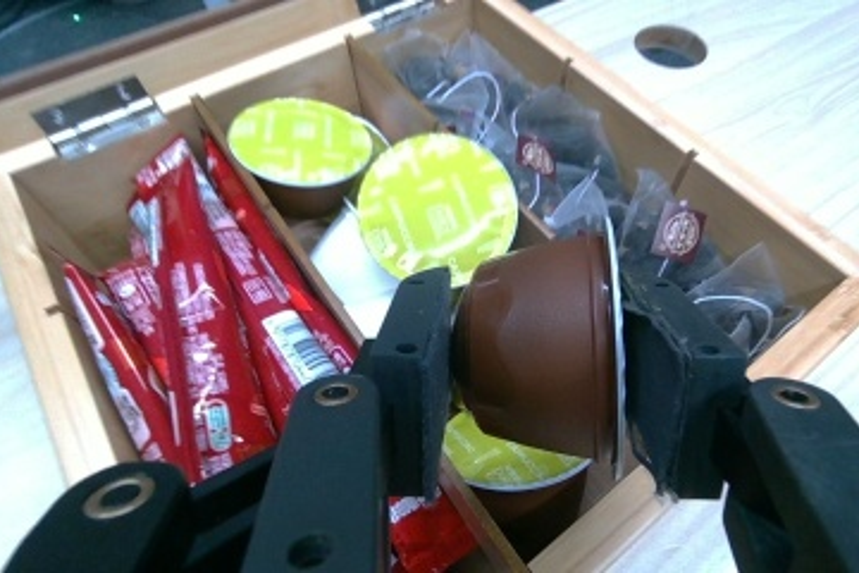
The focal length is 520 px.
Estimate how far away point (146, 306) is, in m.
0.16
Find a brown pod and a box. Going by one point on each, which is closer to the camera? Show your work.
Brown pod: pixel (533, 349), depth ≈ 8.9 cm
Box: pixel (56, 199), depth ≈ 20.1 cm
Comparison: 8.9 < 20.1
Answer: brown pod
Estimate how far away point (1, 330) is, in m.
0.23
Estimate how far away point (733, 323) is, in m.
0.19
